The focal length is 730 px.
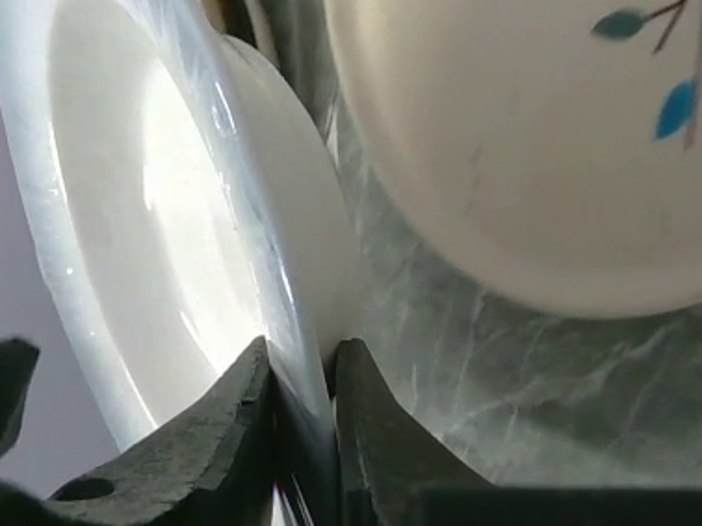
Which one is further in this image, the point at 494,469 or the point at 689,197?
the point at 494,469

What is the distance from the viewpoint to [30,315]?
75.6 cm

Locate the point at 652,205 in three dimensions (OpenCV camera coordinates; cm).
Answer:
(6.2, -1.2, 15.2)

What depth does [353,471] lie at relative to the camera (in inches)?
3.15

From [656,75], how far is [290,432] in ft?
0.330

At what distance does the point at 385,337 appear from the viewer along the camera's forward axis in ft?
0.917

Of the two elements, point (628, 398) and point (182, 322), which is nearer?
point (628, 398)

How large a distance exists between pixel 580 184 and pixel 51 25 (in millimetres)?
132

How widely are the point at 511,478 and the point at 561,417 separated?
0.034 meters

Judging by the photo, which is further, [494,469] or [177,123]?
[494,469]

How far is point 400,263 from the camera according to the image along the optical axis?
262 mm

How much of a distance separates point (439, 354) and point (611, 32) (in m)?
0.124

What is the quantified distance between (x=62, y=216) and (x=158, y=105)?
60 mm

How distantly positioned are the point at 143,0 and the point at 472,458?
0.569ft

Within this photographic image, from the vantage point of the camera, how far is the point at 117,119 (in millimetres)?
203

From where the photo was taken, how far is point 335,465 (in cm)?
11.5

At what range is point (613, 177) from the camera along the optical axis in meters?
0.161

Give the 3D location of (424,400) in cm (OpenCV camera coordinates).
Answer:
(2.6, 4.9, 26.0)

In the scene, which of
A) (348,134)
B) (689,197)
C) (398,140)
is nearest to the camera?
(689,197)

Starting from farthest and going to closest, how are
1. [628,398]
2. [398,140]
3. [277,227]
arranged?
1. [398,140]
2. [628,398]
3. [277,227]

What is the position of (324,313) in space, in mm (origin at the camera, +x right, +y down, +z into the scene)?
(-5, 9, 128)

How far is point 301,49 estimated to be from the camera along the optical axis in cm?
31.2

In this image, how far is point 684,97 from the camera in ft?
0.467
